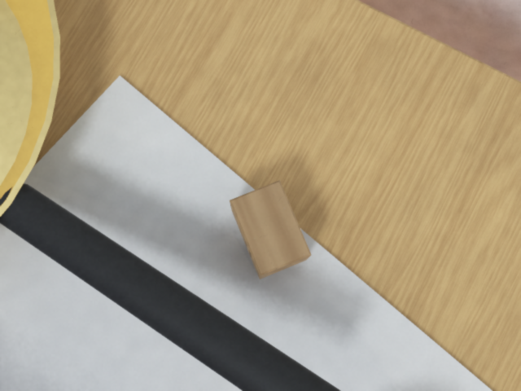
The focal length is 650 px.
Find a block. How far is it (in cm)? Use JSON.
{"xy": [269, 229], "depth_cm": 30.2}
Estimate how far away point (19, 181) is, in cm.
29.6
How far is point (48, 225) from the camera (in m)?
0.289
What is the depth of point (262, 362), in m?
0.259
